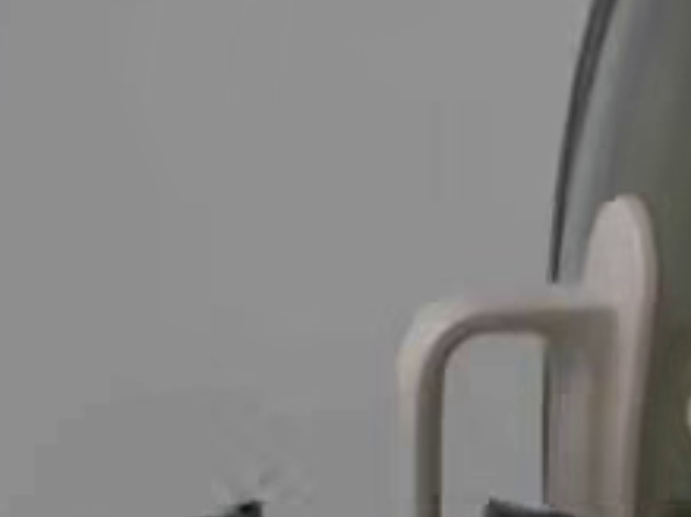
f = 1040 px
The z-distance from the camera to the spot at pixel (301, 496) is 52 cm.
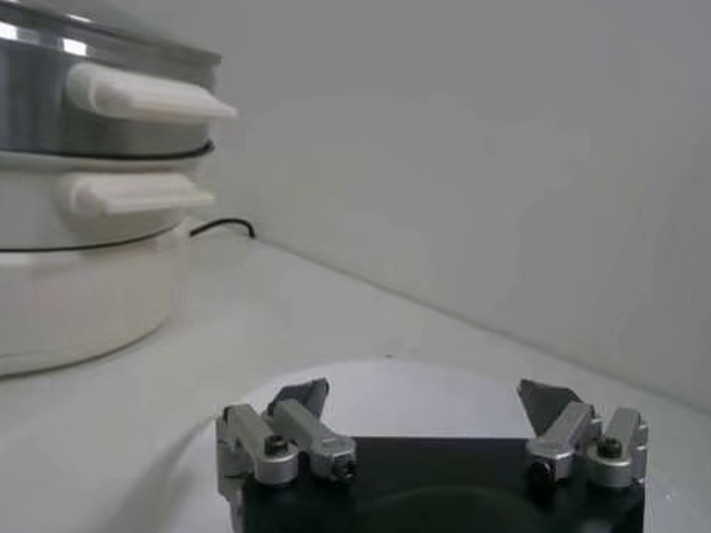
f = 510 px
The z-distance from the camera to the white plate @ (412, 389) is 38 cm.
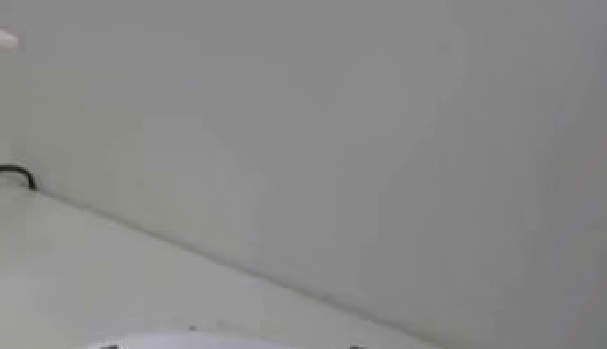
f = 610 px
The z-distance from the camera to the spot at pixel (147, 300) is 48 cm.
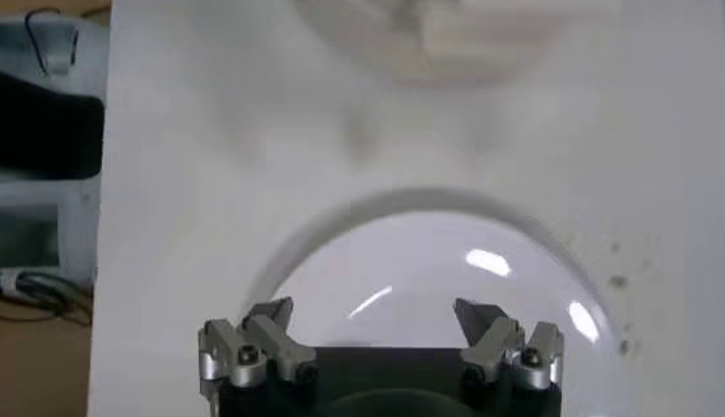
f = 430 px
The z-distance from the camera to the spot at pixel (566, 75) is 41 cm.
